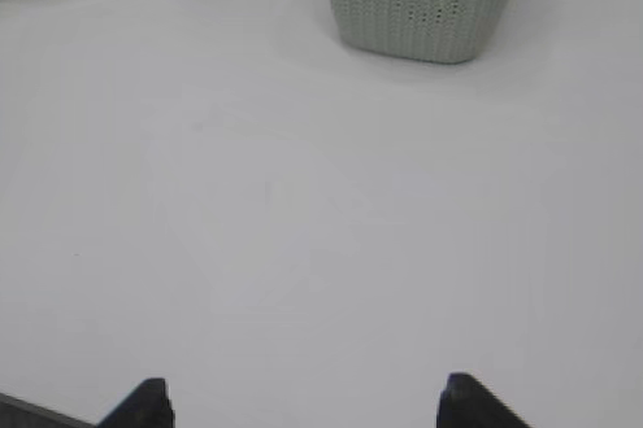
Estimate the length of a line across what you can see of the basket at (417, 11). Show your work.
Real size ≈ 12.9 cm
Opposite edges: (334, 19), (499, 19)
Size in the image = 499 − 334 = 165 px
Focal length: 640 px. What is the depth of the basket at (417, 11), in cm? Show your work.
Depth = focal length × real size / size in the image = 640 × 12.9 / 165 = 50.0 cm
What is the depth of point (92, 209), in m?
0.438
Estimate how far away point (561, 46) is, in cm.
53.0
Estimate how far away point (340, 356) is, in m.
0.365
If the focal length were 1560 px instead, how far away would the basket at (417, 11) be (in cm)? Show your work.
Depth = focal length × real size / size in the image = 1560 × 12.9 / 165 = 122.0 cm
